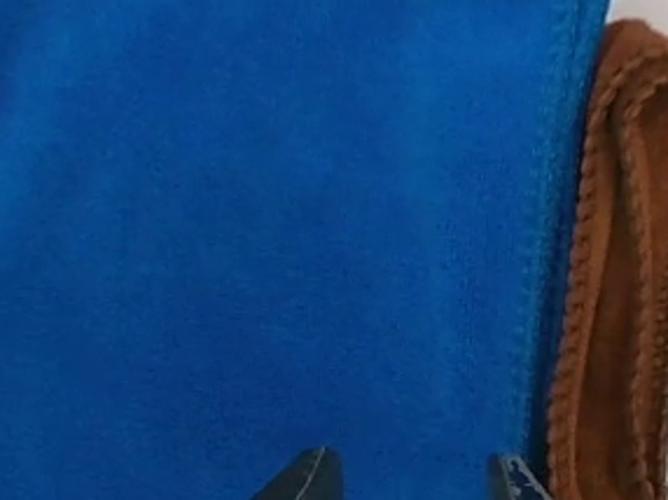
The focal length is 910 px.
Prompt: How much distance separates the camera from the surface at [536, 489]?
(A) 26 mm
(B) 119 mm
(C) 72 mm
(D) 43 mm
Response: B

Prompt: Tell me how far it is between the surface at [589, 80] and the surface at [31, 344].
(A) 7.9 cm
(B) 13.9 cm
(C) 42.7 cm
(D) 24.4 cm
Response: B

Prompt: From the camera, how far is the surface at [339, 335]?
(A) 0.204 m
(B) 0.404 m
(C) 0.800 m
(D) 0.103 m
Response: A

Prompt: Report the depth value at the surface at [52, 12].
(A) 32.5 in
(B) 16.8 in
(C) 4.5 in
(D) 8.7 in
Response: D

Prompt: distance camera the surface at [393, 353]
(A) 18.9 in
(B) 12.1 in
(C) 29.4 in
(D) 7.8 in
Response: D

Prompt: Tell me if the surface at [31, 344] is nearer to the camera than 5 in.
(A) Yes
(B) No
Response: B

